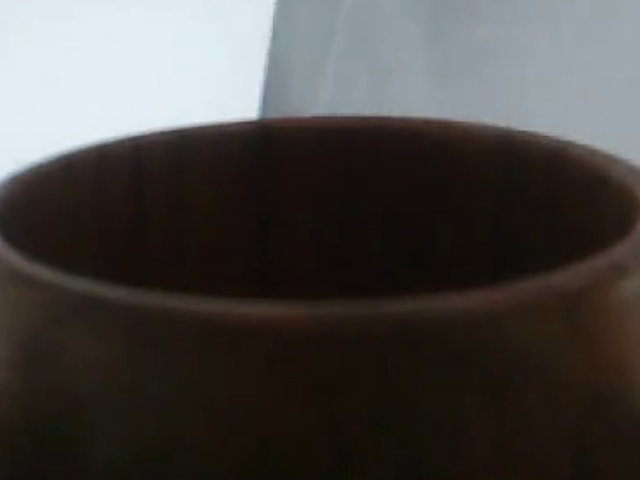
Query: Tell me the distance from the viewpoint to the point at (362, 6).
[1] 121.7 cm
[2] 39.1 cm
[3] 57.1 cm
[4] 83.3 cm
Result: 3
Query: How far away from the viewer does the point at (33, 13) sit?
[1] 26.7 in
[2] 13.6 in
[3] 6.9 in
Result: 2
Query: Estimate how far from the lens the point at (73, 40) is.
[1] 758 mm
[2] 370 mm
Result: 2
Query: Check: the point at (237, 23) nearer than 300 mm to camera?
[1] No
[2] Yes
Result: 1
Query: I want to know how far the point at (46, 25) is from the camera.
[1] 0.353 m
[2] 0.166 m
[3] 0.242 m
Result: 1
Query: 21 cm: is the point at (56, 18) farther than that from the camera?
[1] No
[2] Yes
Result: 2
